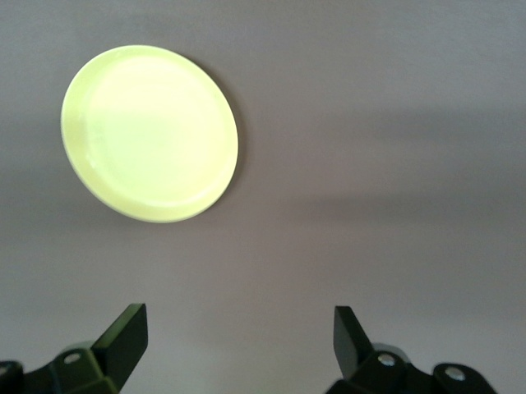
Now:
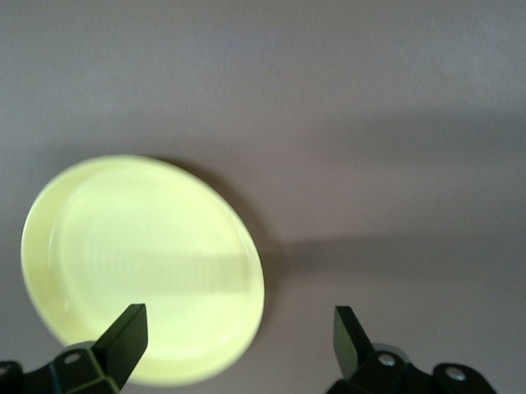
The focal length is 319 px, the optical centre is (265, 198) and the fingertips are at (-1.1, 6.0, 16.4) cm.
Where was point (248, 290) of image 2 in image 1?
[224, 159]
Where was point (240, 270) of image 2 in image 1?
[223, 145]
